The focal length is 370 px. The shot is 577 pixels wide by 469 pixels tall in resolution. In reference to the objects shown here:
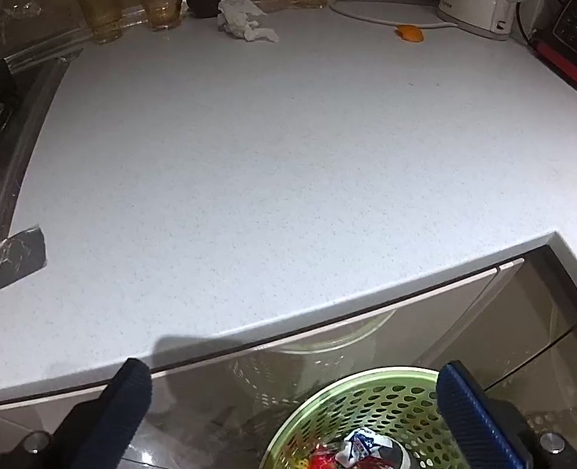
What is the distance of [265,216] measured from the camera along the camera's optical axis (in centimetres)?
23.8

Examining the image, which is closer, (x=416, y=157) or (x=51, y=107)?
(x=416, y=157)

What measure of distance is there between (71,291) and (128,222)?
62mm

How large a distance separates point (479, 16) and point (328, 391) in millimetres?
639

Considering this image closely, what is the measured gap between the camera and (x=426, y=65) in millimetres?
405

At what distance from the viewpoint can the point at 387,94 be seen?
1.138 feet

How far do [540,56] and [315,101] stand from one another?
513 millimetres

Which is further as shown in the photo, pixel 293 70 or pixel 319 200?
pixel 293 70

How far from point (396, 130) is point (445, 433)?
1.114 feet

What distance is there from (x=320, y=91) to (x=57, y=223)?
0.863ft

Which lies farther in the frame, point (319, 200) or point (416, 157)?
point (416, 157)

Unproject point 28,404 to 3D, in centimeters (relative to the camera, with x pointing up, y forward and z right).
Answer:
(-12.0, 20.1, -19.4)

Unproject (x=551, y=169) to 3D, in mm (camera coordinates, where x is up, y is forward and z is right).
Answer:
(68, 287, 252)

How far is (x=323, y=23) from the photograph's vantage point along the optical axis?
49.0 cm

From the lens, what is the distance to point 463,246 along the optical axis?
224 millimetres

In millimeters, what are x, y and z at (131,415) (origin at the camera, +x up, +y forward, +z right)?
(-51, 90, -45)

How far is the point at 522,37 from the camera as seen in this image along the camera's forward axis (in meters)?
0.535

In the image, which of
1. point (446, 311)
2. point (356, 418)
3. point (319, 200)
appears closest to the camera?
point (319, 200)

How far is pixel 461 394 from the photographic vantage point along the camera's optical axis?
87mm

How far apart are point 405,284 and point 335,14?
50.7cm

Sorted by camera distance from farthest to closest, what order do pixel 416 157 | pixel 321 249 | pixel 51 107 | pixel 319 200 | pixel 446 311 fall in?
pixel 51 107 → pixel 446 311 → pixel 416 157 → pixel 319 200 → pixel 321 249

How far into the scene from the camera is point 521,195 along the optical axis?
0.851 ft

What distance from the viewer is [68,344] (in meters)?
0.178
